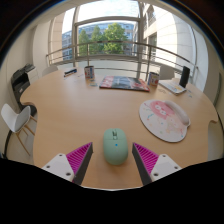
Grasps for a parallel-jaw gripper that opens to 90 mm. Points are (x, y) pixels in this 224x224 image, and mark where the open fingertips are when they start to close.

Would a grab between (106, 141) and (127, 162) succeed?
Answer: No

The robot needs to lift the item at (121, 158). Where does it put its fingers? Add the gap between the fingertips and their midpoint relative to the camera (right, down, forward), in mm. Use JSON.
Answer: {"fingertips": [[99, 147], [130, 146]], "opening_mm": 77, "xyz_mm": [8, 89, 204]}

